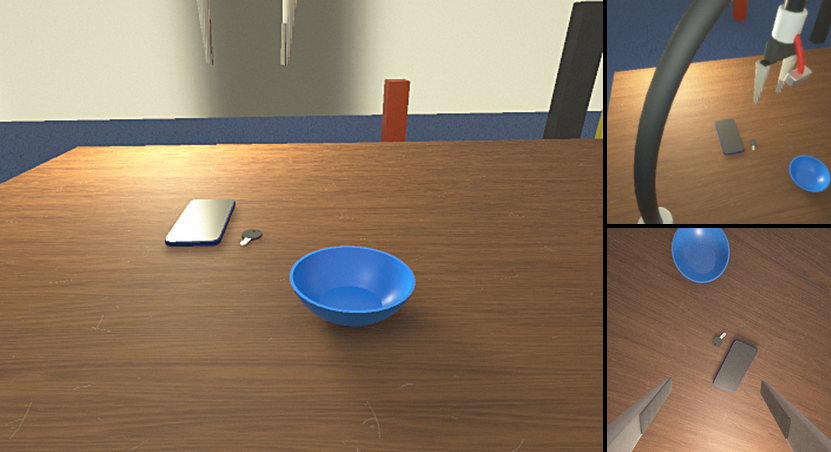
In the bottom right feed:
remaining TCP advance to the key: 8.3 in
TCP line-up move for the key: Right by 0.0 in / up by 0.1 in
